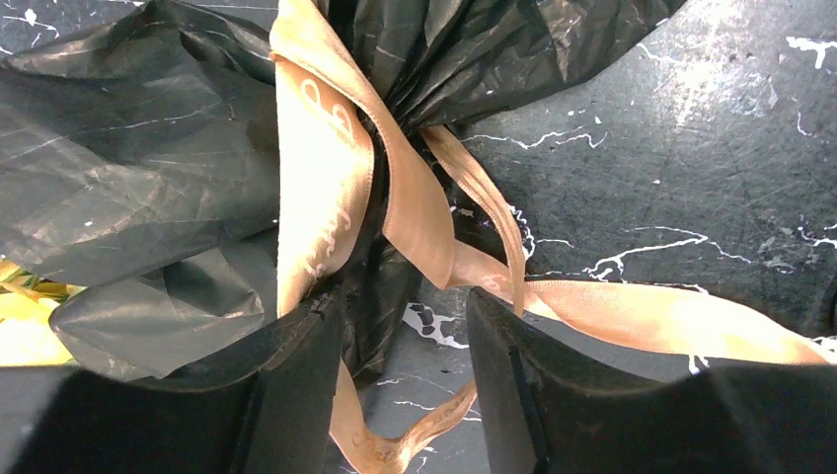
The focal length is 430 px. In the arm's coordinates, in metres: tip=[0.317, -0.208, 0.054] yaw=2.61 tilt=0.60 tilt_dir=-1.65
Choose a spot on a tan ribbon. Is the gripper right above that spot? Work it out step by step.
Tan ribbon: at (326, 168)
Spot straight below the gripper: (420, 268)
Offset right in the image: about -0.009 m
Offset up in the image: about 0.049 m
Image right, in the arm's axes = (cos(yaw), sin(yaw)) = (cos(2.61), sin(2.61)) = (-0.862, 0.507)
Image up, in the arm's axes = (-sin(yaw), cos(yaw)) = (-0.507, -0.862)
Move = offset right * image right + offset up * image up = -0.009 * (-0.862, 0.507) + 0.049 * (-0.507, -0.862) = (-0.017, -0.047) m
New position = tip + move = (0.317, -0.208) + (-0.017, -0.047) = (0.300, -0.255) m
Length of the move = sqrt((-0.017)^2 + (-0.047)^2) = 0.050 m
Lined up (within 0.02 m)? 0.050 >= 0.02, so no
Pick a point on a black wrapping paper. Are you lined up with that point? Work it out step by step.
Black wrapping paper: at (128, 189)
Spot straight below the gripper: (420, 268)
Offset right in the image: about -0.054 m
Offset up in the image: about 0.045 m
Image right, in the arm's axes = (cos(yaw), sin(yaw)) = (cos(2.61), sin(2.61)) = (-0.862, 0.507)
Image up, in the arm's axes = (-sin(yaw), cos(yaw)) = (-0.507, -0.862)
Move = offset right * image right + offset up * image up = -0.054 * (-0.862, 0.507) + 0.045 * (-0.507, -0.862) = (0.024, -0.066) m
New position = tip + move = (0.317, -0.208) + (0.024, -0.066) = (0.341, -0.274) m
Length of the move = sqrt(0.024^2 + (-0.066)^2) = 0.070 m
Lined up (within 0.02 m)? 0.070 >= 0.02, so no
